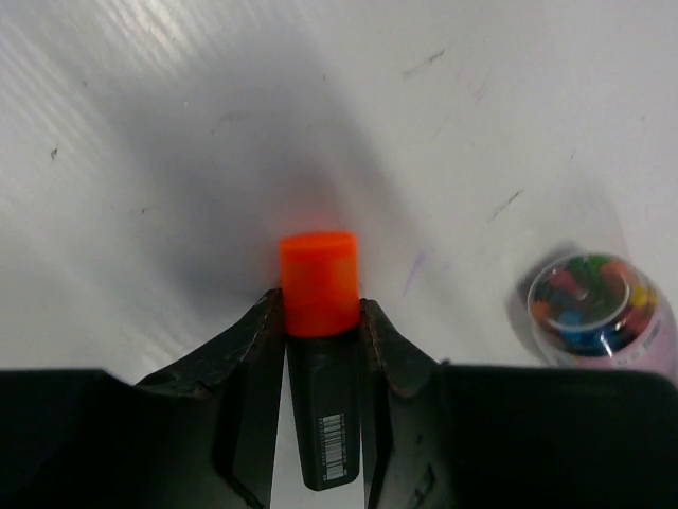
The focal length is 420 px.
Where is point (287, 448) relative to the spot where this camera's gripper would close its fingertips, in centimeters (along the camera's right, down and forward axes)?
(-1.6, 6.5, 2.9)

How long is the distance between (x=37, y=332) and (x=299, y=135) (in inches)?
4.14

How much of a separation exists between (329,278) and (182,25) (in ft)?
0.278

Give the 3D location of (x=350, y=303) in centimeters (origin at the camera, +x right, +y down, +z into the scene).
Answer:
(0.4, 1.5, 14.2)

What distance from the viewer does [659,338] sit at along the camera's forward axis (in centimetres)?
15.5

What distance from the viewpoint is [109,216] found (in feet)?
0.414

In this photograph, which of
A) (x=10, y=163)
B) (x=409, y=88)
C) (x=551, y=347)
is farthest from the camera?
(x=551, y=347)

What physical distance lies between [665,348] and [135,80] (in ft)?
0.682

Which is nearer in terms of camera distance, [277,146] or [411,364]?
[411,364]

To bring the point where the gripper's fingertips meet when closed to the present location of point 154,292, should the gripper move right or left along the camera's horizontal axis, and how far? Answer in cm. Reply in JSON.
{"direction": "left", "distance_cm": 5.6}

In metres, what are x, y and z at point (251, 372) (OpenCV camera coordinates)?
(-0.017, 0.023, 0.083)

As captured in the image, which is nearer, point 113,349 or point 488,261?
point 113,349

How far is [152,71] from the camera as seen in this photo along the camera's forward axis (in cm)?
11.6

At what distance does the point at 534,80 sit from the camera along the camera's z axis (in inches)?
5.98

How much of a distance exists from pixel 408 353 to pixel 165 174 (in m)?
0.090

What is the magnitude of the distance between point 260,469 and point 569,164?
161mm

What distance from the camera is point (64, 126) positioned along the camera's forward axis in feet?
0.377

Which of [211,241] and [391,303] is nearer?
[211,241]

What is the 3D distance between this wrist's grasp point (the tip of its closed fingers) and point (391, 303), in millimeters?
33

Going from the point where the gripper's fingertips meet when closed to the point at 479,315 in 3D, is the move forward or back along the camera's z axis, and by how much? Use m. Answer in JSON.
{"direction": "forward", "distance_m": 0.034}

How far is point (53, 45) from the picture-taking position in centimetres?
10.8

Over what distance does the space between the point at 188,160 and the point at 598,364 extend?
0.161m

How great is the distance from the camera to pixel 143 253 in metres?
0.133

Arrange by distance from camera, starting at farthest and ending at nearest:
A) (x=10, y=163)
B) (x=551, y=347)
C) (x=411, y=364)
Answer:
1. (x=551, y=347)
2. (x=10, y=163)
3. (x=411, y=364)

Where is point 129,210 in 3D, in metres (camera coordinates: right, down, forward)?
(-0.064, -0.015, 0.127)

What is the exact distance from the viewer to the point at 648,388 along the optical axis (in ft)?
0.110

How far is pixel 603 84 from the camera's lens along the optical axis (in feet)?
0.529
